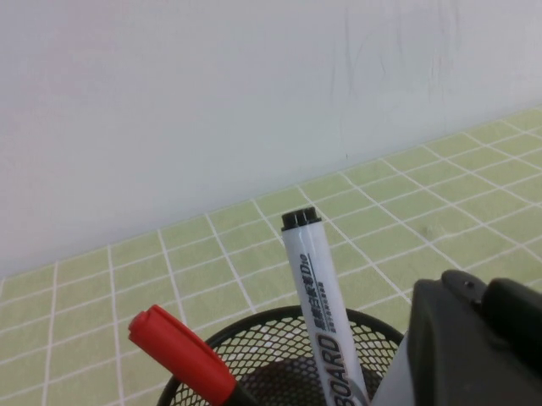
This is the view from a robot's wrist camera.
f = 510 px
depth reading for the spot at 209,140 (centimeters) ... 49.9
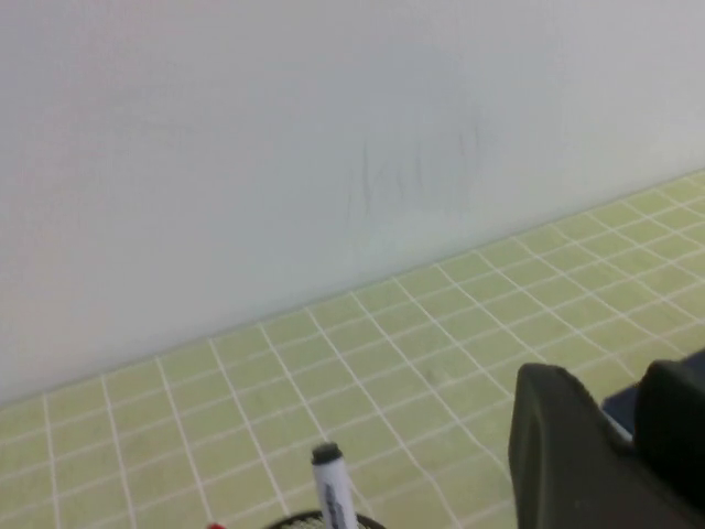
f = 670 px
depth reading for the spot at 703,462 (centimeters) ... 9.7
